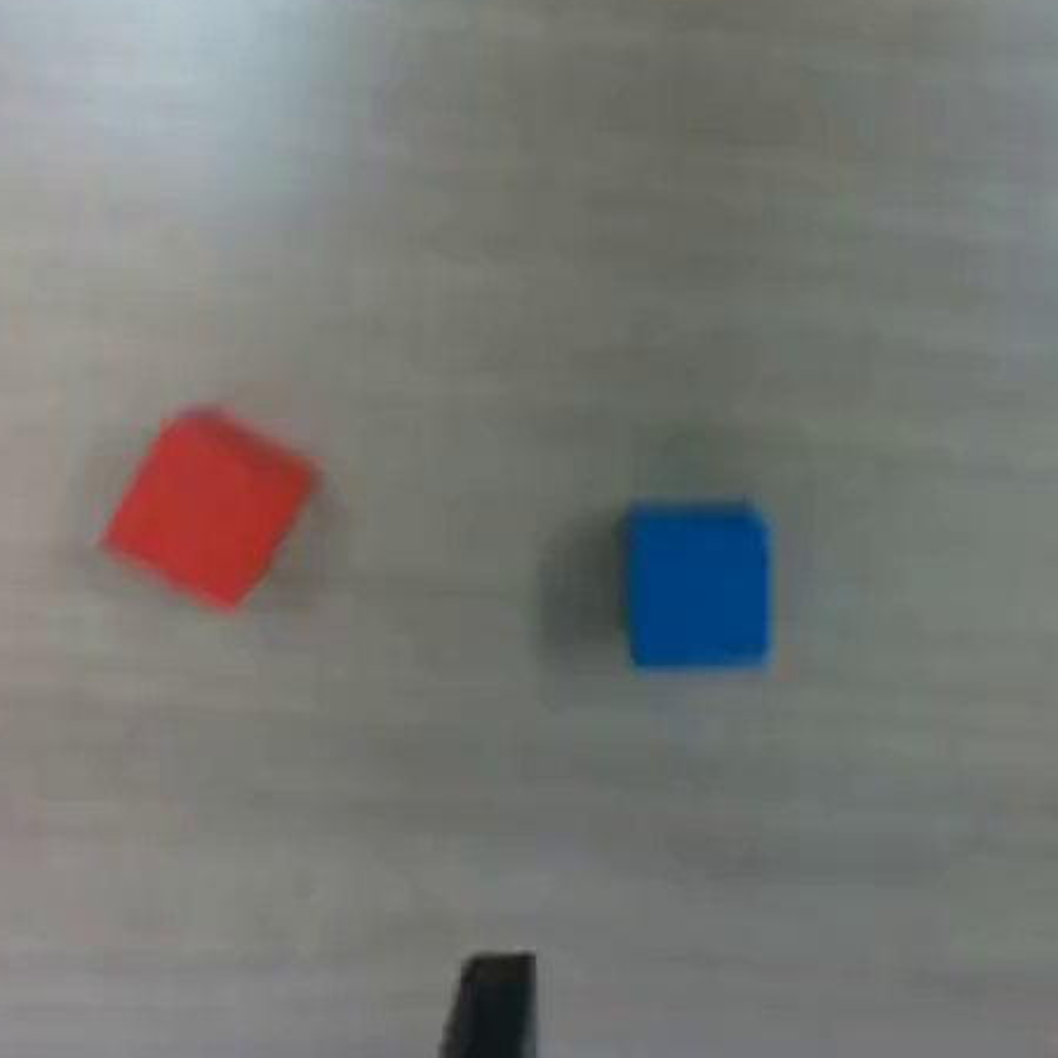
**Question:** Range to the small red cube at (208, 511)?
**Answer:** That's 25.2 cm.

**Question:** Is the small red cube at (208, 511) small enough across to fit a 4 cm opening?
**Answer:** Yes.

